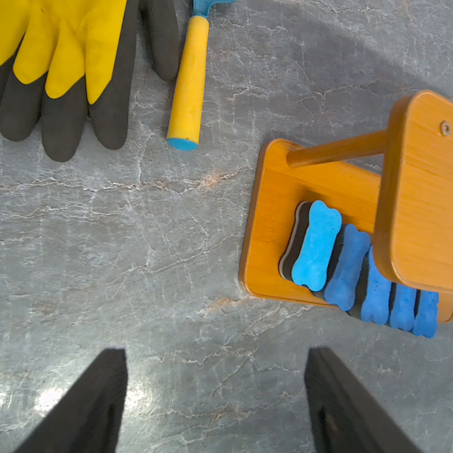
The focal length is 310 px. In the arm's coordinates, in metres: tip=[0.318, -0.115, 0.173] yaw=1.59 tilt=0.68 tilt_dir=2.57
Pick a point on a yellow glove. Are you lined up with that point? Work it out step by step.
Yellow glove: pixel (71, 26)
Going straight down, the gripper lands at: (127, 274)
Error right in the image ≈ -0.044 m
Error up in the image ≈ 0.164 m
Image right, in the arm's axes = (cos(yaw), sin(yaw)) = (cos(1.59), sin(1.59)) = (-0.019, 1.000)
Image up, in the arm's axes = (-sin(yaw), cos(yaw)) = (-1.000, -0.019)
Move = error right · image right + error up · image up = -0.044 · (-0.019, 1.000) + 0.164 · (-1.000, -0.019) = (-0.163, -0.047) m
Goal = tip + move = (0.318, -0.115) + (-0.163, -0.047) = (0.155, -0.162) m
Distance to move = √((-0.163)² + (-0.047)²) = 0.170 m
Lined up (within 0.02 m)? 0.170 ≥ 0.02, so no
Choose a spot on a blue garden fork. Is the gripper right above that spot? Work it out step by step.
Blue garden fork: pixel (196, 11)
Going straight down, the gripper lands at: (127, 274)
Error right in the image ≈ 0.049 m
Error up in the image ≈ 0.199 m
Image right, in the arm's axes = (cos(yaw), sin(yaw)) = (cos(1.59), sin(1.59)) = (-0.019, 1.000)
Image up, in the arm's axes = (-sin(yaw), cos(yaw)) = (-1.000, -0.019)
Move = error right · image right + error up · image up = 0.049 · (-0.019, 1.000) + 0.199 · (-1.000, -0.019) = (-0.200, 0.045) m
Goal = tip + move = (0.318, -0.115) + (-0.200, 0.045) = (0.118, -0.070) m
Distance to move = √((-0.200)² + 0.045²) = 0.205 m
Lined up (within 0.02 m)? 0.205 ≥ 0.02, so no
